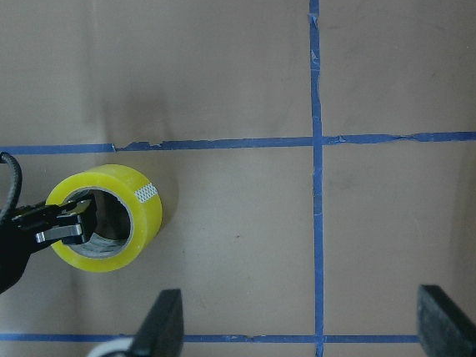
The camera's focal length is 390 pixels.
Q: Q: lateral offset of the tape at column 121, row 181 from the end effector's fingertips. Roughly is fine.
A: 165 mm to the left
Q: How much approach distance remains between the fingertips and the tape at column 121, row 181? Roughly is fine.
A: 241 mm
